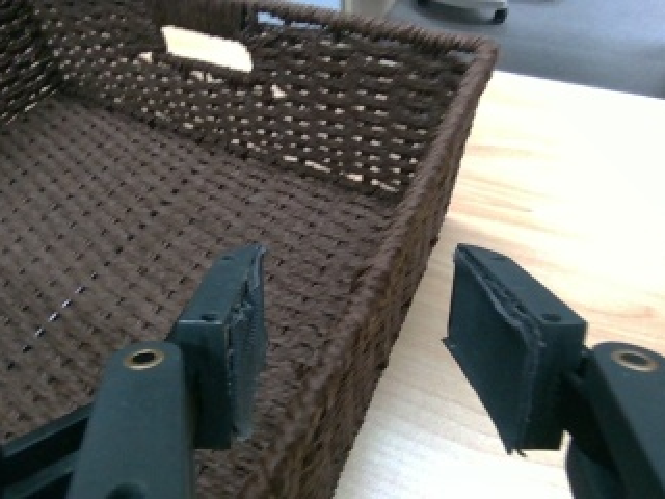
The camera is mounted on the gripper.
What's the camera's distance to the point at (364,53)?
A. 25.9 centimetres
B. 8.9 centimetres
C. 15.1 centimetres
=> A
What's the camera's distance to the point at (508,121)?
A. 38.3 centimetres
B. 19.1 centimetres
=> A
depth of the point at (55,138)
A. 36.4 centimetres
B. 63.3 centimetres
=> A
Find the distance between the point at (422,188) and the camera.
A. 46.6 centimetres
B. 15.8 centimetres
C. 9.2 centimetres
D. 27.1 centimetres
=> B
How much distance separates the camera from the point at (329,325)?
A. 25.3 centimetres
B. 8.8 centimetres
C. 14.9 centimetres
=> A
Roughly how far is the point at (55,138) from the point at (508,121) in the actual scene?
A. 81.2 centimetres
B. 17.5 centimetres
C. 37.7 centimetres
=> C
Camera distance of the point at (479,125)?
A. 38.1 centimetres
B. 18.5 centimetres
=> A
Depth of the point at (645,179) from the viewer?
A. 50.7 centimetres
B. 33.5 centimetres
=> B
